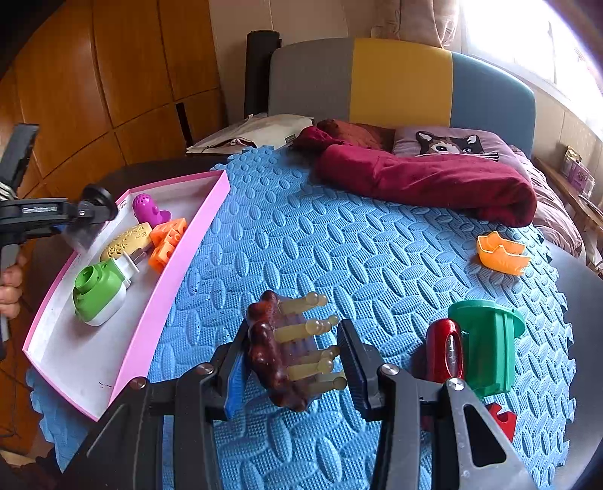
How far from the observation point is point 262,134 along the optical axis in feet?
1.750

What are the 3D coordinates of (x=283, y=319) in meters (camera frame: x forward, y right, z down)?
(0.107, -0.006, 0.026)

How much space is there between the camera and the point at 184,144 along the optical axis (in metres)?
1.036

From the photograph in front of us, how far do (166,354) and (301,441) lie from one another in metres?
0.111

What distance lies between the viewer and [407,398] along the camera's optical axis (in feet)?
0.190

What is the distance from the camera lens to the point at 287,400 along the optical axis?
0.276ft

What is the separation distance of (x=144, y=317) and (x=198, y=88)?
4.562 ft

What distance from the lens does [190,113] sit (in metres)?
0.978

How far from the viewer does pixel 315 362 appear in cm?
9.3

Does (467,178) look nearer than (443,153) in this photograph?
Yes

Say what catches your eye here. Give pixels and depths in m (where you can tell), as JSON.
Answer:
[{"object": "green-and-white gadget", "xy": [99, 290], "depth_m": 0.144}, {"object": "purple toy", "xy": [148, 209], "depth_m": 0.230}, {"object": "jar", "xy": [83, 234]}, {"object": "maroon cloth", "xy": [426, 181], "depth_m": 0.225}, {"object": "brown brush", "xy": [268, 351], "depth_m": 0.088}, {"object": "red block", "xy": [501, 418]}]

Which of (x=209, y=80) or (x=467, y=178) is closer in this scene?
(x=467, y=178)

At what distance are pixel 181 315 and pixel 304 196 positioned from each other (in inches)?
7.41

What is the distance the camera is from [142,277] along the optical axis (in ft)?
0.631

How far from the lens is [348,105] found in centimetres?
70.9

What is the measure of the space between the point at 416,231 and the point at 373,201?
2.56 inches

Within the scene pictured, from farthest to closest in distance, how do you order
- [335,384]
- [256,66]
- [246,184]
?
[256,66]
[246,184]
[335,384]

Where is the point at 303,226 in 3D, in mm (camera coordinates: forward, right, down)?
(228, 7, -36)
